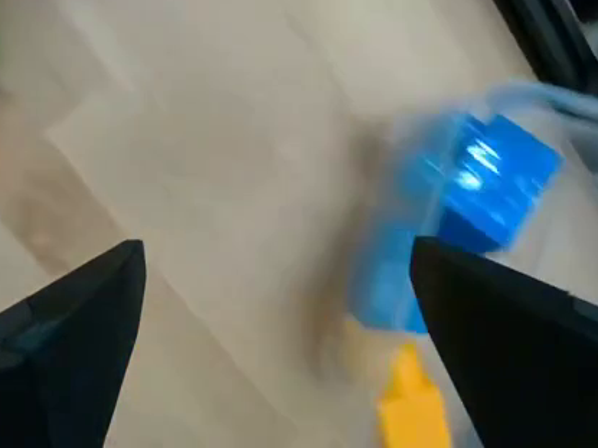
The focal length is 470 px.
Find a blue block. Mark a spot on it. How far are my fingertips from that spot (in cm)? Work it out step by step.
Where the fingertips would meet: pixel (275, 269), depth ~ 10.9 cm
Blue block: pixel (509, 164), depth ~ 22.4 cm
Ahead = object depth - fingertip depth = 22.4 - 10.9 = 11.5 cm
Right of the fingertips ~ 12.4 cm
Down from the fingertips ~ -3.0 cm
Total distance = sqrt(ahead**2 + right**2 + down**2) = sqrt(11.5**2 + 12.4**2 + (-3.0)**2) = 17.2 cm
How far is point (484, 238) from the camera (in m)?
0.215
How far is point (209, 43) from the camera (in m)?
0.248
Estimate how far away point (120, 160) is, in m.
0.253
